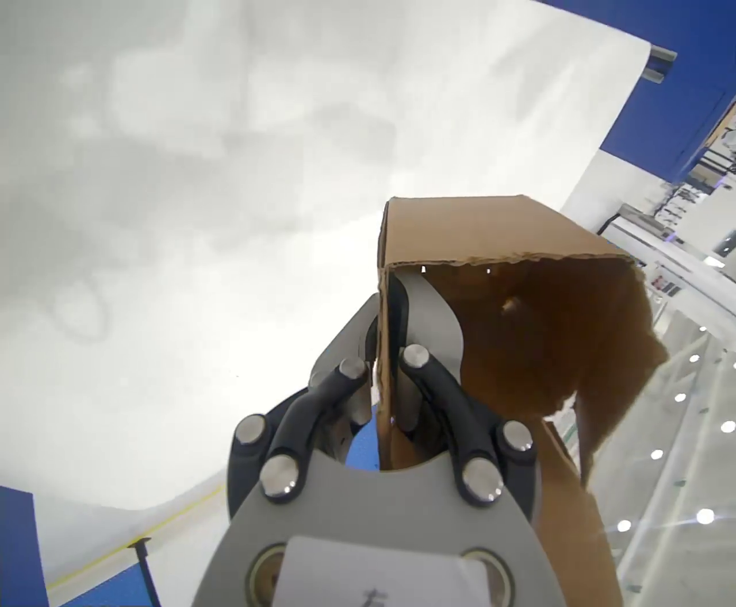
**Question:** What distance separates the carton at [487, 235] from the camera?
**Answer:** around 104 millimeters

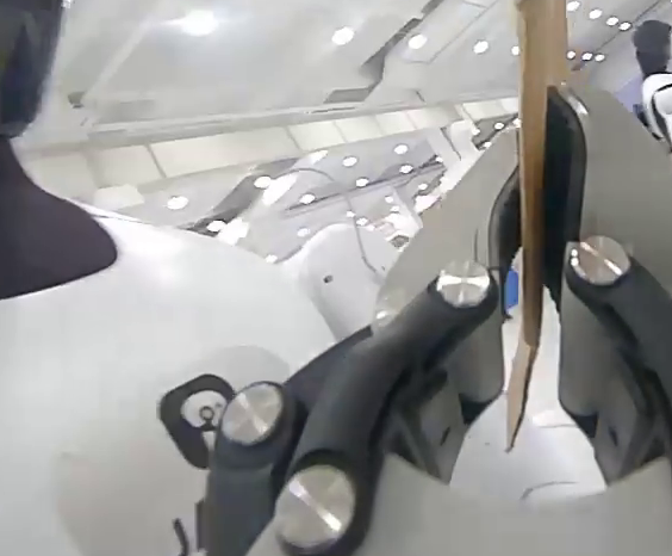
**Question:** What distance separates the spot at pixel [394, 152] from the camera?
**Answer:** around 6188 millimeters

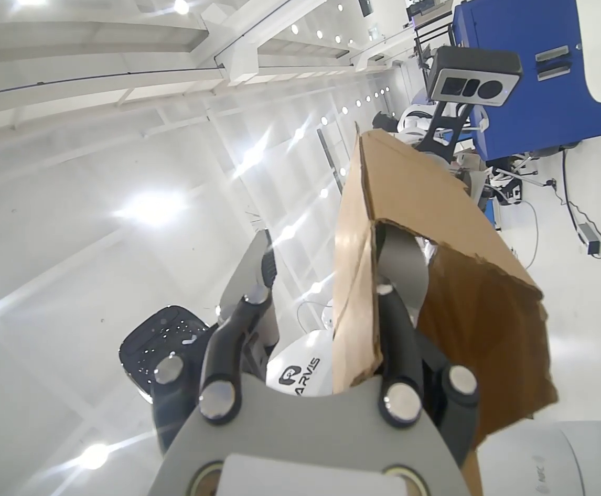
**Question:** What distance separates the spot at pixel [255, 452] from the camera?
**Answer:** around 53 millimeters

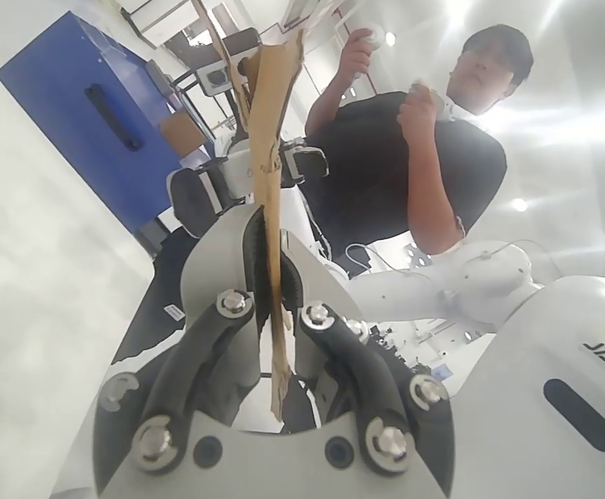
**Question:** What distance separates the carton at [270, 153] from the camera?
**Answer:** around 110 millimeters

